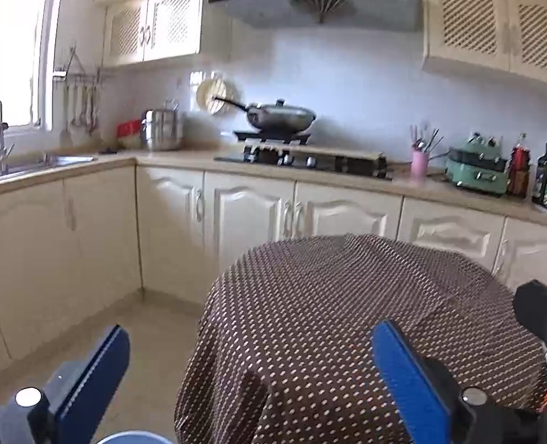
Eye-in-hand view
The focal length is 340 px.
**Question:** Depth estimate for pixel (106, 62), please. (Unit: inches)
**Answer:** Somewhere near 69.4 inches.

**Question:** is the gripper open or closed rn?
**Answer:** The gripper is open.

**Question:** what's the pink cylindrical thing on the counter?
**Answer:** It's a pink holder with utensils sticking out of it.

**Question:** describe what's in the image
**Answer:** A kitchen with cream cabinets, a lidded pan on the stove, and a table under a brown dotted cloth in front of a gripper with blue fingers.

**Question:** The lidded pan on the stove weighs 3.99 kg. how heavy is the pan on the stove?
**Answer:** The pan weighs 3.99 kg.

**Question:** Give me the range from the camera to the wok located at (279, 118). (Unit: inches)
**Answer:** It's 57.1 inches away.

